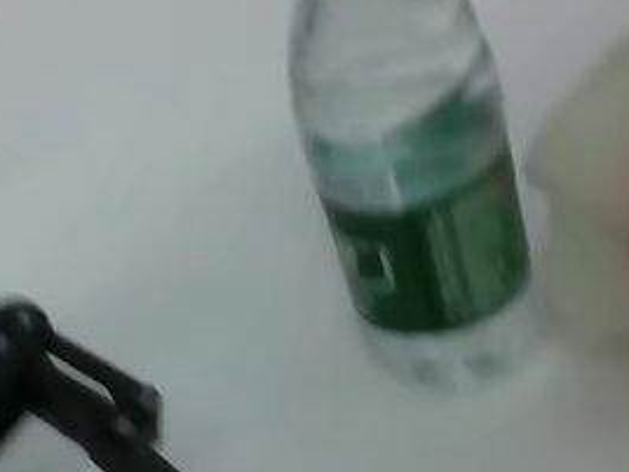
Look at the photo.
Q: the surface at x=249, y=346 vs the bottle at x=409, y=153, which is further away
A: the surface at x=249, y=346
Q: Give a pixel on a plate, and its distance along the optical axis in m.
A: plate not found
